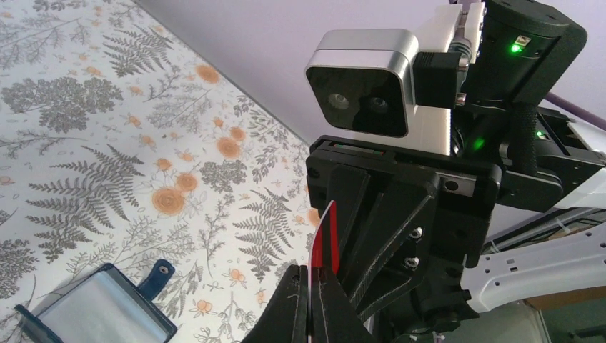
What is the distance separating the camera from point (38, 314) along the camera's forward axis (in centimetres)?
27.2

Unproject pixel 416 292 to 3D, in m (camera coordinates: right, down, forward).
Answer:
(0.167, 0.182, 0.459)

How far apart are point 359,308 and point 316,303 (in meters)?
0.077

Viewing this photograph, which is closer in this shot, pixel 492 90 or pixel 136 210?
pixel 492 90

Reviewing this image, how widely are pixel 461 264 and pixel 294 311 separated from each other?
0.128 meters

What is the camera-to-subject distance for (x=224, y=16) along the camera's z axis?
2.035ft

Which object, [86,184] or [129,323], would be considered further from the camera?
[86,184]

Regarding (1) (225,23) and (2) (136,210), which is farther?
(1) (225,23)

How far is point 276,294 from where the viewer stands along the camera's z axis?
7.2 cm

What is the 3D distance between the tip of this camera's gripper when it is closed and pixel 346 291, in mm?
37

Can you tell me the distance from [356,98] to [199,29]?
0.635 m

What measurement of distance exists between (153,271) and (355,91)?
30.2cm

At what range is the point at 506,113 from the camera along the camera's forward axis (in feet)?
0.641

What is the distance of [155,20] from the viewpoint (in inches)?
23.14

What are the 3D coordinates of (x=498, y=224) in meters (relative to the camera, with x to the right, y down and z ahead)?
(0.433, 0.121, 0.684)

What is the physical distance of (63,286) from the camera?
0.294 meters

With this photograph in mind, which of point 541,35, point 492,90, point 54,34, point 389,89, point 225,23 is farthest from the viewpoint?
point 225,23

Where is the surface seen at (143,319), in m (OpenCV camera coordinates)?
(-0.166, 0.154, 0.317)

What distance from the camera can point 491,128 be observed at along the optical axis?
8.02 inches

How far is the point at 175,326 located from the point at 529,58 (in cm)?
38.4

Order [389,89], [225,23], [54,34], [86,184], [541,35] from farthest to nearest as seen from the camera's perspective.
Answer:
1. [225,23]
2. [54,34]
3. [86,184]
4. [541,35]
5. [389,89]

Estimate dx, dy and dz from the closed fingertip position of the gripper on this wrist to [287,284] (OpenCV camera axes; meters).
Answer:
(-0.006, -0.006, -0.018)

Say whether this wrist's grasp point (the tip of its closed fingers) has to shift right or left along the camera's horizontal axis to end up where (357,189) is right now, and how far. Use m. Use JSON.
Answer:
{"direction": "right", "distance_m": 0.024}

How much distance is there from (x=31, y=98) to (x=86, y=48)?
12.8cm

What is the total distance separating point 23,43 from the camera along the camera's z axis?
1.329 ft

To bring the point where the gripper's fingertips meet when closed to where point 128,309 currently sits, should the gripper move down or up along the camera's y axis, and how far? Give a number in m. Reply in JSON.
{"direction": "down", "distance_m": 0.107}

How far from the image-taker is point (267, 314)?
0.207 ft
